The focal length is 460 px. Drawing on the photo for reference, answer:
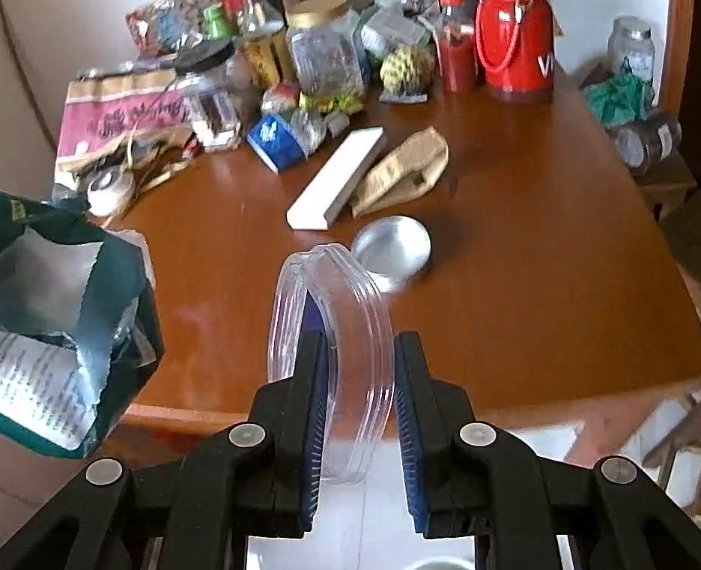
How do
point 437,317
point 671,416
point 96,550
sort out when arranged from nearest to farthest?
point 96,550 → point 437,317 → point 671,416

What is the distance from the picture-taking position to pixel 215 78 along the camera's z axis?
534 mm

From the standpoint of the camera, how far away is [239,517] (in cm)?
6.7

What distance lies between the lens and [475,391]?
1.039 ft

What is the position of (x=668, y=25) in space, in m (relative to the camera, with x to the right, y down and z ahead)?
(0.673, -0.519, 0.673)

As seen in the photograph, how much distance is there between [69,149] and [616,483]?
31.37 inches

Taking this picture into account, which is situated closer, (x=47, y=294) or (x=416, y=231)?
(x=47, y=294)

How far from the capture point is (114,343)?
156mm

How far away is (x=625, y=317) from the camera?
316 millimetres

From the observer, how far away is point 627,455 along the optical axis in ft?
2.755

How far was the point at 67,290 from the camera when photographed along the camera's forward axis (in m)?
0.152

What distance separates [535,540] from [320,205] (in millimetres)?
420

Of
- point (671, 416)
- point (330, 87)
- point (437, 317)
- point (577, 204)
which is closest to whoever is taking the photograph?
point (437, 317)

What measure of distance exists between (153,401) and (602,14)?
977 millimetres

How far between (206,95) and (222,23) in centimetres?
22.2

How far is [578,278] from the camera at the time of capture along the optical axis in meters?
0.351

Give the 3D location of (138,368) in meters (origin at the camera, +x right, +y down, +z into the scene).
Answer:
(-0.085, 0.036, 0.170)

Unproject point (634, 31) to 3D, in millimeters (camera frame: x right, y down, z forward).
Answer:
(547, -465, 651)

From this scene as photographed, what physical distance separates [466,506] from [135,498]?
0.183ft

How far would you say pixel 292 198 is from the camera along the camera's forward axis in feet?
1.667

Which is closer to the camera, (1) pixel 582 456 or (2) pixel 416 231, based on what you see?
(2) pixel 416 231

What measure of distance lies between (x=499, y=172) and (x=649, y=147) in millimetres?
464

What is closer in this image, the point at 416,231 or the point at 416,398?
the point at 416,398
